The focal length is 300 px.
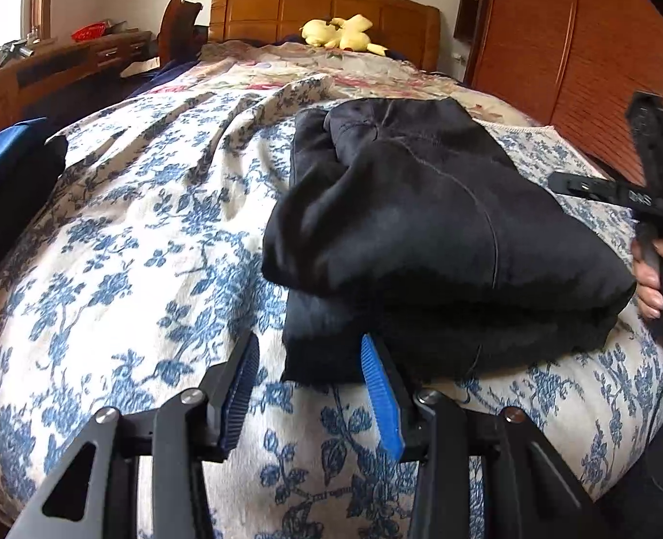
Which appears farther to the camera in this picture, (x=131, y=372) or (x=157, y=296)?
(x=157, y=296)

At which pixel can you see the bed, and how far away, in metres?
(120, 256), 0.172 metres

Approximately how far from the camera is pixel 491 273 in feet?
0.361

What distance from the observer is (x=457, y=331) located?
123 mm

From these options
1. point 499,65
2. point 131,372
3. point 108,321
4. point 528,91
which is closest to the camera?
point 131,372

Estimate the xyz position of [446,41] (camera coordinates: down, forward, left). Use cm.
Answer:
(-157.1, 151.8, -84.1)

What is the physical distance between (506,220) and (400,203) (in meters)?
0.055

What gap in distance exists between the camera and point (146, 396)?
101 millimetres

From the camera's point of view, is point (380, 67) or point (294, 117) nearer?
point (294, 117)

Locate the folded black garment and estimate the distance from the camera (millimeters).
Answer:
(435,241), 110 millimeters

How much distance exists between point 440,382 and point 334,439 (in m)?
0.061

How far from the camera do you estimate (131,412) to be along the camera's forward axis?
9.4 cm

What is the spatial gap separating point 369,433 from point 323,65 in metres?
1.472

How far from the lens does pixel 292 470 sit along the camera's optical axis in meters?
0.090

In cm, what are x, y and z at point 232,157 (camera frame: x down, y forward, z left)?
(-12.3, 29.8, 10.8)

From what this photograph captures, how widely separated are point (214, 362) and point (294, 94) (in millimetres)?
546

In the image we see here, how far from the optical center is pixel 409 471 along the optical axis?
0.096m

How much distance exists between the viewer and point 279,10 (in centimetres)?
123.1

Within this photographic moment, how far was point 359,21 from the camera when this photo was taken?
49.22 inches
